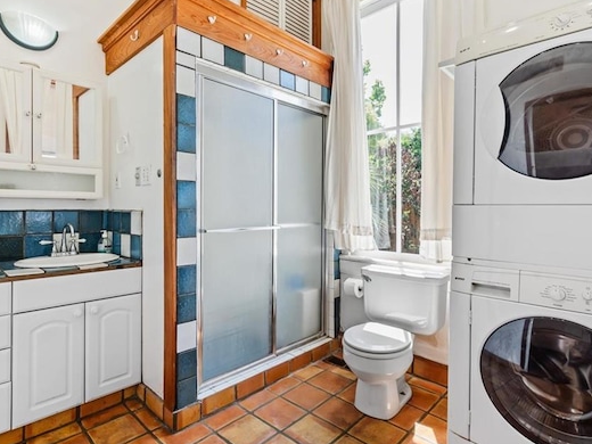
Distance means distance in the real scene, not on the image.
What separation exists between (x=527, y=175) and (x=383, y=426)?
4.70 feet

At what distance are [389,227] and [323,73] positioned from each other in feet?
4.10

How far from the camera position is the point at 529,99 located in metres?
1.32

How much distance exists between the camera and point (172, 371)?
1787 millimetres

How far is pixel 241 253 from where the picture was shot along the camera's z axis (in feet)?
7.20

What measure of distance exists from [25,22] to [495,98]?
2.56m

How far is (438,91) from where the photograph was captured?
6.98 feet

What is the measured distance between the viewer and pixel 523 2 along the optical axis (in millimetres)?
2012

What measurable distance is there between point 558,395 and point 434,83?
1658mm

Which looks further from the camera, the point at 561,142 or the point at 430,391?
the point at 430,391

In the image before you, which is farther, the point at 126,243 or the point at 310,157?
the point at 310,157

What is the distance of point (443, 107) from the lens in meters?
2.13

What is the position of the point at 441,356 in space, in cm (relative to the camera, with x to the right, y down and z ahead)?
(95, 89, 238)

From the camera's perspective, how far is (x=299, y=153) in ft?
8.48

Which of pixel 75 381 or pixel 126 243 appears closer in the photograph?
pixel 75 381

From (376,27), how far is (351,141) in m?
0.98

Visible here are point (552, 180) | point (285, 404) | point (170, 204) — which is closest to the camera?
point (552, 180)

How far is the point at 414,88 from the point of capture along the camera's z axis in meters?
2.55

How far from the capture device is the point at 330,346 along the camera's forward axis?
9.15 ft

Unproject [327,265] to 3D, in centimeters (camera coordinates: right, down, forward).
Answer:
(24, 35, 283)

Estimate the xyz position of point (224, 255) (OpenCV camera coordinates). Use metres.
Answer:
(-0.43, 0.20, 2.09)

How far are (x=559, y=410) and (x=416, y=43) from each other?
7.53ft

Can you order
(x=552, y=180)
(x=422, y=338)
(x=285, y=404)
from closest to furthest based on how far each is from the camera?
(x=552, y=180)
(x=285, y=404)
(x=422, y=338)
